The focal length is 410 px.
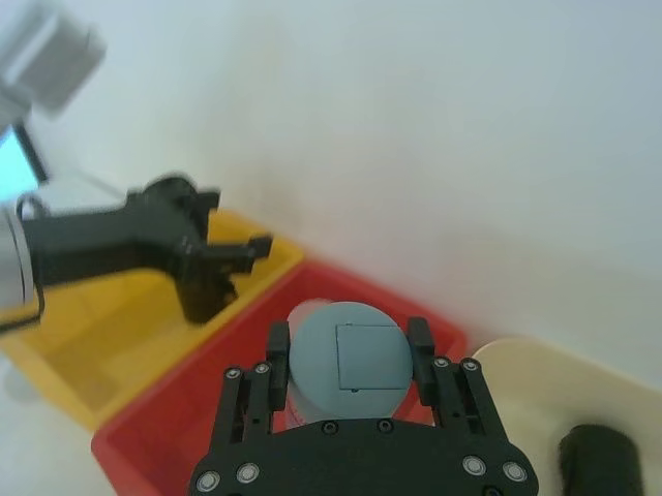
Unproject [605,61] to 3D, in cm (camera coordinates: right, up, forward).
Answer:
(14.9, 10.2, 21.9)

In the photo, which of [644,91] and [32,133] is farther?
[32,133]

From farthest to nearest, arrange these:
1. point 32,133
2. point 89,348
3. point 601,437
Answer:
1. point 32,133
2. point 89,348
3. point 601,437

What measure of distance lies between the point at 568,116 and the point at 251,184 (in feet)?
1.021

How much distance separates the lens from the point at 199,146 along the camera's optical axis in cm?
46.7

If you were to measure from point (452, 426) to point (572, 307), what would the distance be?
22.8cm

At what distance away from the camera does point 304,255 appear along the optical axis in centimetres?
42.8

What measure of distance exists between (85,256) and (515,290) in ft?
1.003

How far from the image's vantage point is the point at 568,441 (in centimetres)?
31.3

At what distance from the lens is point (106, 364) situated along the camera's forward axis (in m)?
0.393

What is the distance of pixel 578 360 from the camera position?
31.4cm

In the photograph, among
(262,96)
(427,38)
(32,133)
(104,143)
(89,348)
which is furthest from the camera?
(32,133)

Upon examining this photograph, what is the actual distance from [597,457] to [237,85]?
429mm

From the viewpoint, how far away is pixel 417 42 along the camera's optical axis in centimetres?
27.2

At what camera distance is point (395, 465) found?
0.336 feet

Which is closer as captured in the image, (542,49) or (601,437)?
(542,49)

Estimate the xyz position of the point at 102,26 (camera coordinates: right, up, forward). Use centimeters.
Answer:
(-26.2, 25.3, 45.9)

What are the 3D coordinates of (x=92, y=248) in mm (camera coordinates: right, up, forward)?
(-136, 0, 228)

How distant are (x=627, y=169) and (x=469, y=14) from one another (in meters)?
0.133

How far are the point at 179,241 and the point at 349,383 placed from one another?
6.06 inches

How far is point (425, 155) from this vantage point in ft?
1.024

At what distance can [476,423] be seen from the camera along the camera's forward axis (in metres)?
0.132

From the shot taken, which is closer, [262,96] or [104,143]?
[262,96]
